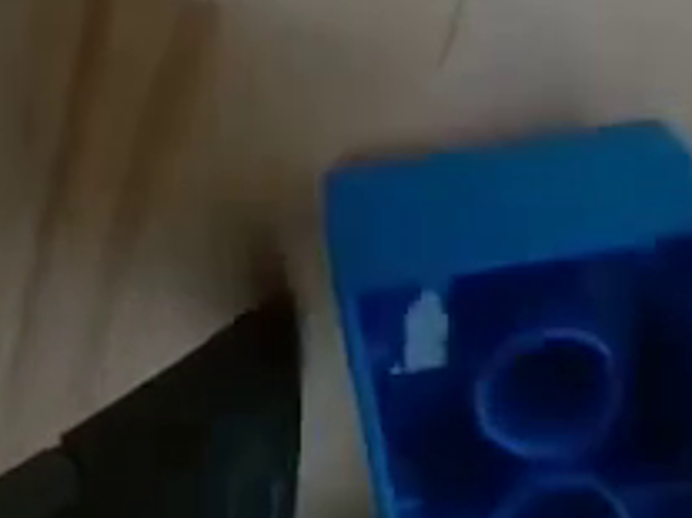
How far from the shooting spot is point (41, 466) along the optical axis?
0.247 ft

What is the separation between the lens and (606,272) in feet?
0.281

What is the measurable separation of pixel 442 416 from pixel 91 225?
0.120ft

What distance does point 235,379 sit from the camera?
0.296 feet

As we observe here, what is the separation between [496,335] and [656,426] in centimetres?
1.8

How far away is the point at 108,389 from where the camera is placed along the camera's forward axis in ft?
0.363

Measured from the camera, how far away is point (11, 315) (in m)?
0.106

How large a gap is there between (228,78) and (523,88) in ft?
0.087

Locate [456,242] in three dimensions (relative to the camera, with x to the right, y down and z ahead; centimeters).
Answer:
(0.9, -0.1, 8.6)

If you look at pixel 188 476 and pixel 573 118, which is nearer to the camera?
pixel 188 476

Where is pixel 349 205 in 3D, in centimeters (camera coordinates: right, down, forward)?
(0.1, -0.5, 9.3)

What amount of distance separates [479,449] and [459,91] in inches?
1.24

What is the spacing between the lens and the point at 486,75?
3.82 inches

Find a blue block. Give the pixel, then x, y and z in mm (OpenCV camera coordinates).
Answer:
(539, 436), at (16, 15, 91)

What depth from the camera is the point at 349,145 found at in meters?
0.099

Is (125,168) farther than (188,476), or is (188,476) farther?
(125,168)

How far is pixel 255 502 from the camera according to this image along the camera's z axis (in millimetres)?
90
